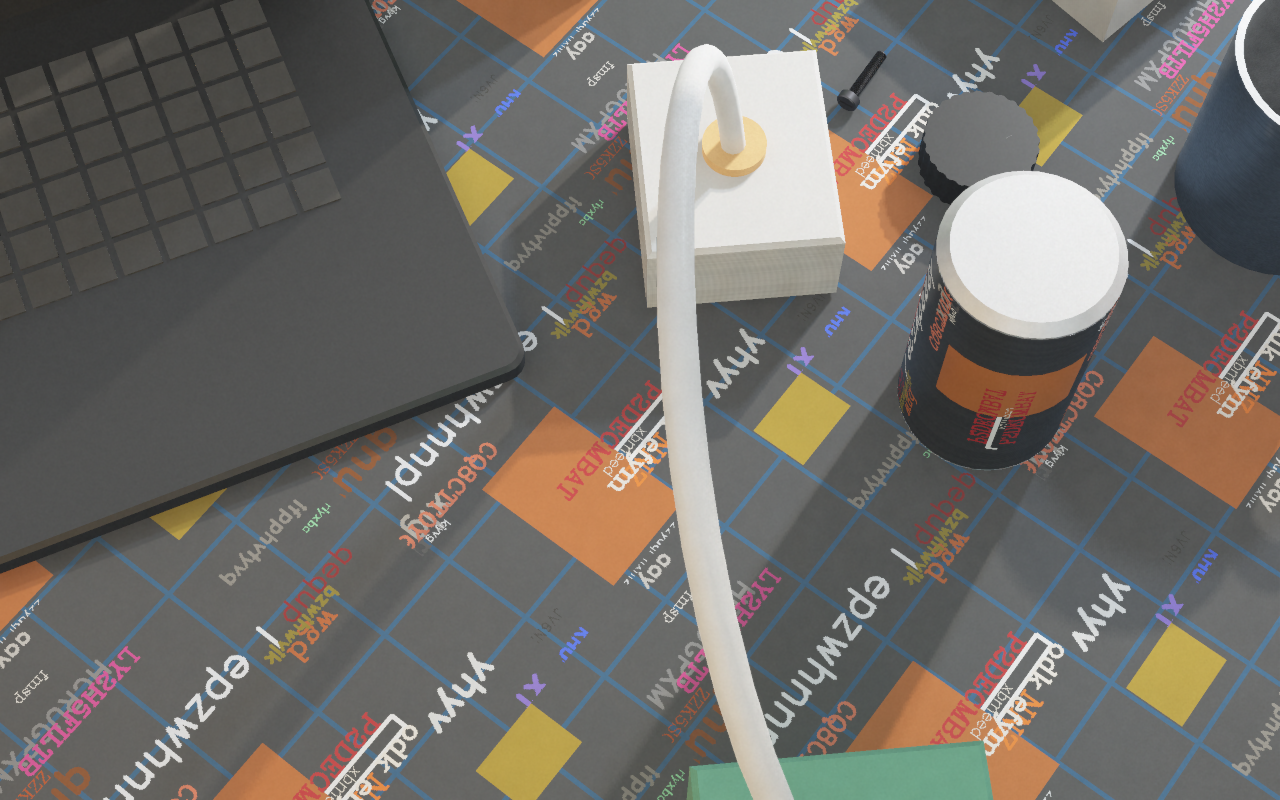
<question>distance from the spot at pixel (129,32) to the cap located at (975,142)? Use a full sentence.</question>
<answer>From the spot at pixel (129,32) to the cap located at (975,142) it is 0.361 m.</answer>
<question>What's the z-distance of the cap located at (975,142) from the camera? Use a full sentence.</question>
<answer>Relative to the camera, the cap located at (975,142) sits at a depth of 0.826 m.</answer>
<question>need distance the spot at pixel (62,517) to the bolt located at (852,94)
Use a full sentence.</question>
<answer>Taking depth into account, the spot at pixel (62,517) and the bolt located at (852,94) are 0.365 m apart.</answer>
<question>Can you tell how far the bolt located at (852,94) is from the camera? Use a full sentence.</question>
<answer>Looking through the camera, the bolt located at (852,94) is about 0.846 m away.</answer>
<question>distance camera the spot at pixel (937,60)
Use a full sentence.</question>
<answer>The depth at the spot at pixel (937,60) is 0.865 m.</answer>
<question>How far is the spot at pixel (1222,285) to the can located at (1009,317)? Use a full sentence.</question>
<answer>Taking depth into account, the spot at pixel (1222,285) and the can located at (1009,317) are 0.184 m apart.</answer>
